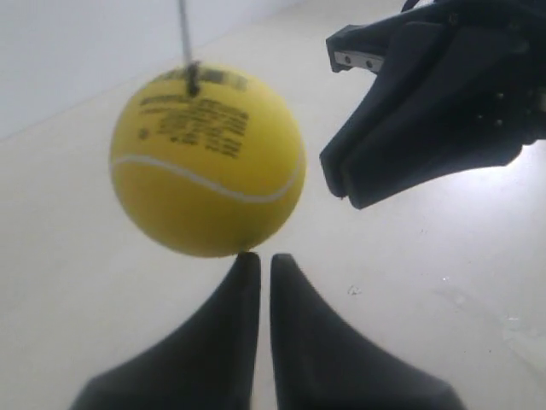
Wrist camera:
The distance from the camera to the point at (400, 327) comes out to thirty-one centimetres.
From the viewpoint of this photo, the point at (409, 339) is thirty centimetres away.
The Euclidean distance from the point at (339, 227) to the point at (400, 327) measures eleven centimetres.
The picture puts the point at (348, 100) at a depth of fifty-seven centimetres.
